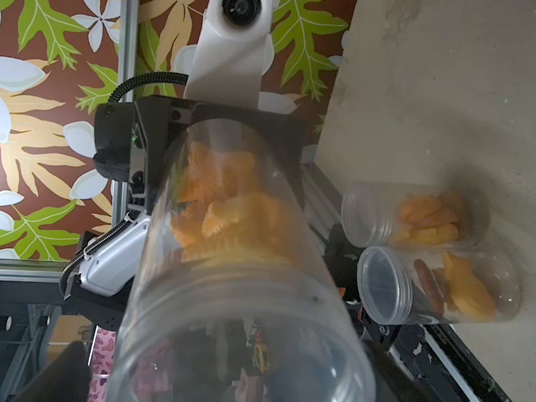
From the jaws, how far left or right is the jar @ (x=418, y=285)?
My estimate is 6.9 inches to the right.
How far must you still advance to be level with the jar @ (x=418, y=285)?
Approx. 6.5 inches.
